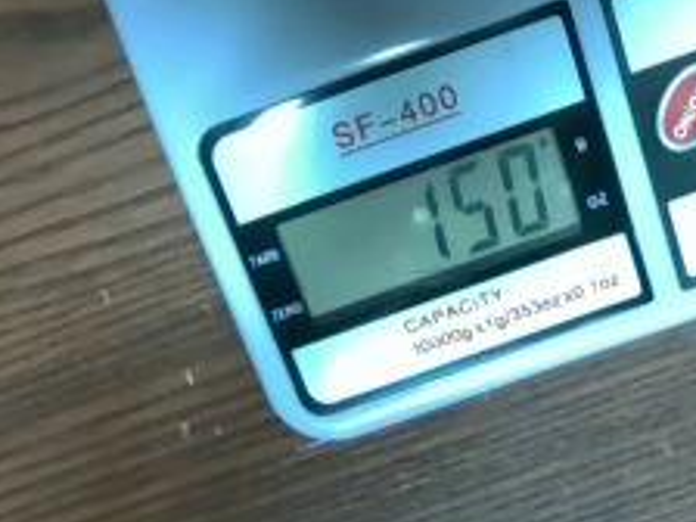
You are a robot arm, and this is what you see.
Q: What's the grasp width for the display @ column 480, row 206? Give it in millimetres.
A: 18 millimetres
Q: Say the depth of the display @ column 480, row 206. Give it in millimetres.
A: 181 millimetres
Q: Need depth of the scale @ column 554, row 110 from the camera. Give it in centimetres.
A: 17.7 centimetres
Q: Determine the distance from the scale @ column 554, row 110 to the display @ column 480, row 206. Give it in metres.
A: 0.021 metres
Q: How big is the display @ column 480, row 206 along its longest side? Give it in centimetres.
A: 5.2 centimetres
